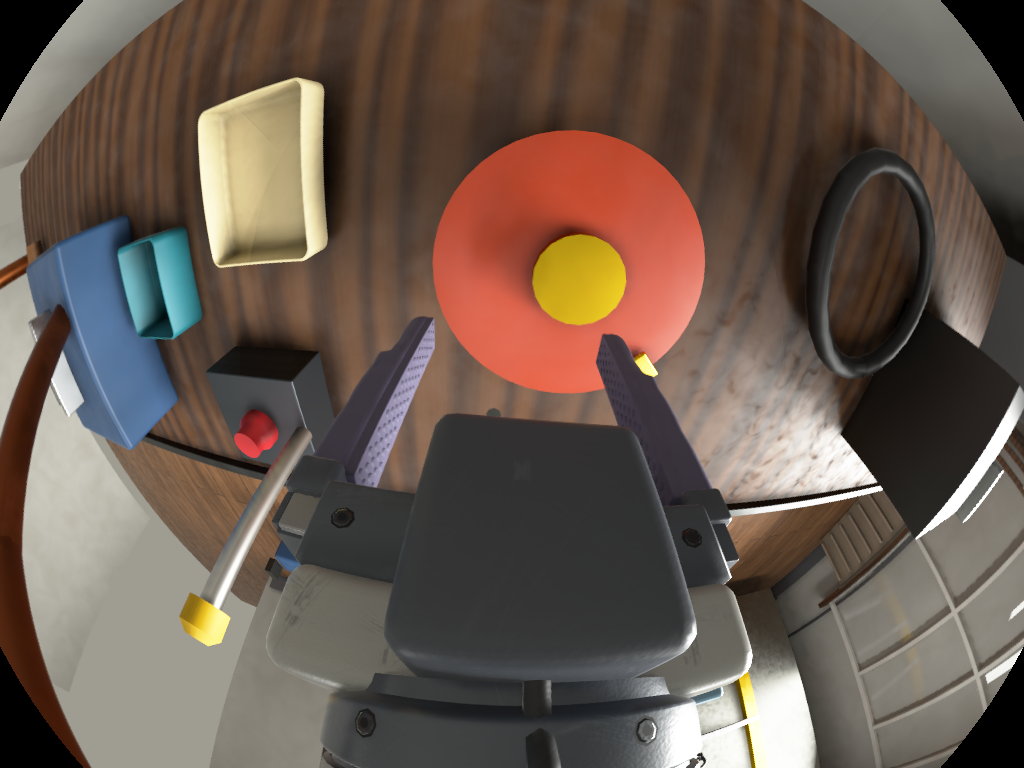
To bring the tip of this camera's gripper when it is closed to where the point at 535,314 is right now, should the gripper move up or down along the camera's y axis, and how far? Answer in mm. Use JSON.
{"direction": "up", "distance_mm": 22}

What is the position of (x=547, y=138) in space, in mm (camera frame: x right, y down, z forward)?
(20, -138, 161)

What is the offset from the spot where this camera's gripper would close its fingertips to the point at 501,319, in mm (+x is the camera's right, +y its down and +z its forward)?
(-9, -20, 51)

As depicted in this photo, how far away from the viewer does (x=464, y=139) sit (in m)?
0.222

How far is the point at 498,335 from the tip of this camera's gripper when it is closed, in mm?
60

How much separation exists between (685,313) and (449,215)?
0.551ft

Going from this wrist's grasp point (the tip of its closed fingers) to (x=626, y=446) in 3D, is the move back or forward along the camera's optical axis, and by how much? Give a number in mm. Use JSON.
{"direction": "back", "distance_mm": 120}

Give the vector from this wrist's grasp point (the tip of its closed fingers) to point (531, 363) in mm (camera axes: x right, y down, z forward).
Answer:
(11, 7, 70)

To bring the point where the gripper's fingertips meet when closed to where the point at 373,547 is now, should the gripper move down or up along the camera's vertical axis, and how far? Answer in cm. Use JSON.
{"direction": "down", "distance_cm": 5.0}

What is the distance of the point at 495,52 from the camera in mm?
180

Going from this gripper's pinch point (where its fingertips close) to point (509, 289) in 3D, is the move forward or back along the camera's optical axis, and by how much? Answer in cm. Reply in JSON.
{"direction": "forward", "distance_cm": 4.0}

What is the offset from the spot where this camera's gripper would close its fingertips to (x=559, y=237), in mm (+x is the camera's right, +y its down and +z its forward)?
(25, -62, 18)

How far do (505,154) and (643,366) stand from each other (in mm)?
164

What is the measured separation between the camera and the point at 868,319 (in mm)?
280

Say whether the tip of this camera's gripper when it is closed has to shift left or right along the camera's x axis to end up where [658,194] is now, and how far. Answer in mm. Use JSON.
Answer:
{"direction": "right", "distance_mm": 85}

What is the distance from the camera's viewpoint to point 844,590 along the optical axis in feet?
5.997

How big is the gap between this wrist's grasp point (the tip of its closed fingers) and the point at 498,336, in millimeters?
61

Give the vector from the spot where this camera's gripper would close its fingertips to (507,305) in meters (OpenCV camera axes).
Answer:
(-0.006, -0.028, 0.046)

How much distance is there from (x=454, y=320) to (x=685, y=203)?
169mm

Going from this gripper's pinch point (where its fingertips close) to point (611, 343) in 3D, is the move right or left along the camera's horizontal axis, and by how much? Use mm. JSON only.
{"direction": "right", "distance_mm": 43}
